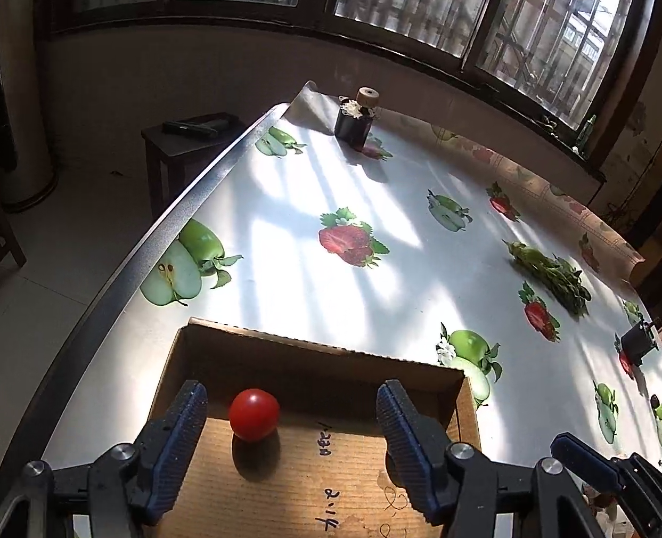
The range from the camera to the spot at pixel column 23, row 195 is 108.3cm.
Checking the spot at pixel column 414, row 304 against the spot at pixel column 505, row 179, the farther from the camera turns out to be the spot at pixel column 505, row 179.
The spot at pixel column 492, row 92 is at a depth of 97.1cm.
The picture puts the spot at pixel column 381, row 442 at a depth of 20.3cm.
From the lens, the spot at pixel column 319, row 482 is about 17.3cm away.
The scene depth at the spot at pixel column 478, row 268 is 38.1cm.
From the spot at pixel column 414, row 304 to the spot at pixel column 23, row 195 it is 184.8cm.
